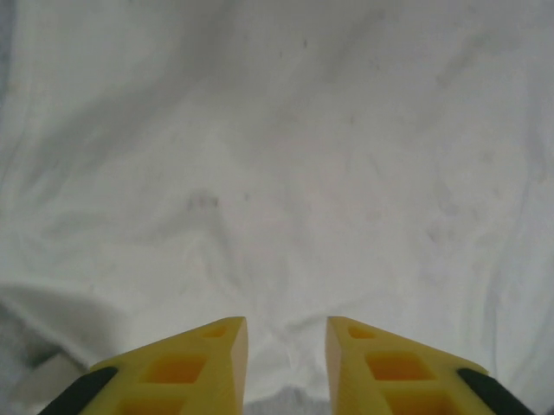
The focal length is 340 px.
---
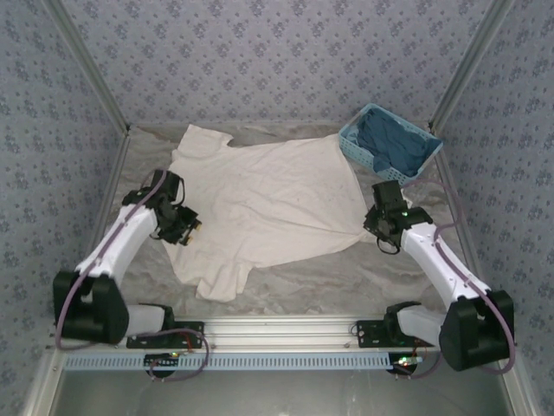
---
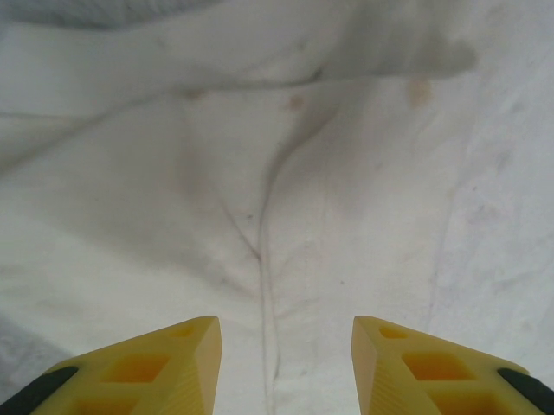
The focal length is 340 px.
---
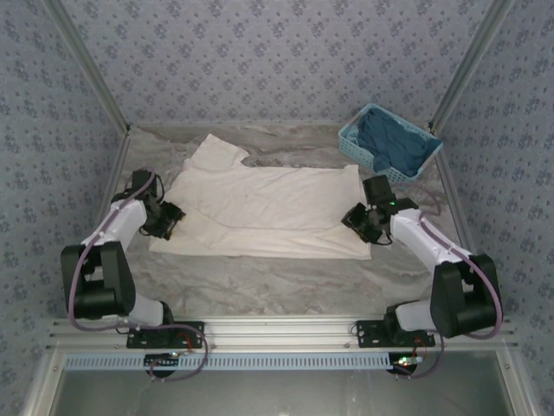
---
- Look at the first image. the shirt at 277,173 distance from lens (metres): 0.174
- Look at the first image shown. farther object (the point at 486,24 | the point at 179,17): point at 486,24
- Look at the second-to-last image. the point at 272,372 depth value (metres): 0.171
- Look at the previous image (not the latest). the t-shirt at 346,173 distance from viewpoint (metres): 0.139
